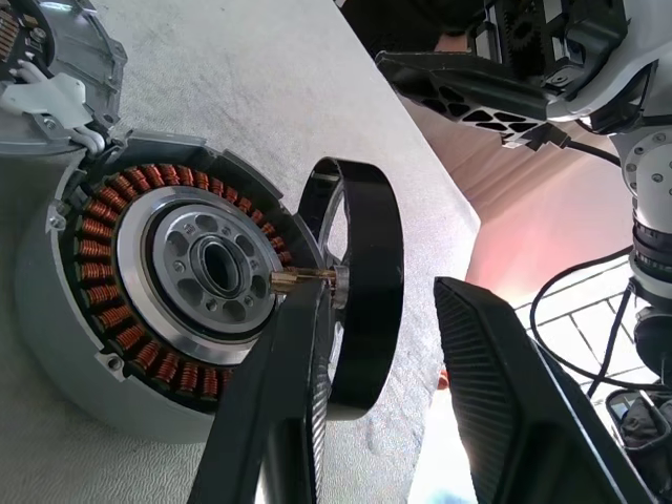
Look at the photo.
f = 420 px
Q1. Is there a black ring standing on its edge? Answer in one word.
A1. Yes

Q2. Roughly how far is point (99,261) from the spot at (137,285) in the actual scene in centimeters?
A2. 1.1 centimetres

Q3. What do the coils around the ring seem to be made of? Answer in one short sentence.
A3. They seem to be made of copper wire.

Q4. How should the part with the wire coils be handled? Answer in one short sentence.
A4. Hold it by its grey outer casing and avoid touching or scraping the windings.

